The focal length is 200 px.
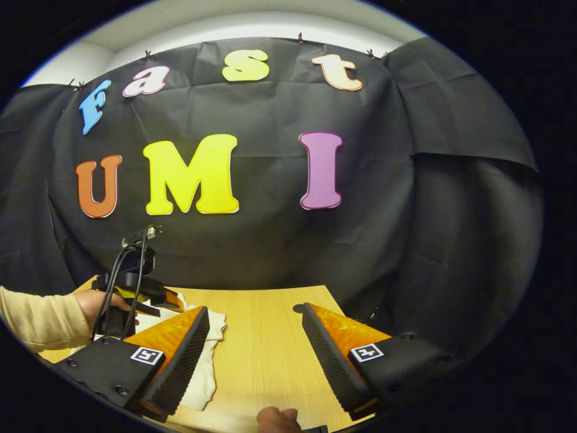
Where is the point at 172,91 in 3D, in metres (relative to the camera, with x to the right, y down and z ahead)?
(-0.441, -0.603, 0.528)

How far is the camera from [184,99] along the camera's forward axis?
1.799ft

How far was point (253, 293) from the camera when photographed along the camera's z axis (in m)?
0.715

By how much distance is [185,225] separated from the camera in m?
0.634

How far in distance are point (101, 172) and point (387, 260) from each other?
135.4cm

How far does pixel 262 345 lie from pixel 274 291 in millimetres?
323

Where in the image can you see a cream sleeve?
(44, 316)

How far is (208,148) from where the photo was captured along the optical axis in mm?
593

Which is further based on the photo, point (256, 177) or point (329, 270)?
point (329, 270)

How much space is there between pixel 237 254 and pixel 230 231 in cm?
11.0

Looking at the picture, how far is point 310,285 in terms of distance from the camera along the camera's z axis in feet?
2.672

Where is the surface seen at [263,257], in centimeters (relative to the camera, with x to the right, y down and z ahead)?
(-9.4, 17.9, 72.9)

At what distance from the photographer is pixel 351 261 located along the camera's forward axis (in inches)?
31.44

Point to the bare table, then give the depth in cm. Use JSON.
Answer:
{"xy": [261, 343], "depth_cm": 43.4}

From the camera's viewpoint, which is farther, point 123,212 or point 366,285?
point 366,285

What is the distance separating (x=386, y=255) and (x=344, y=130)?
0.619 metres

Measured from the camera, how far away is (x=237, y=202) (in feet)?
2.128

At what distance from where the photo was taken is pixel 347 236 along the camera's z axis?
0.767m
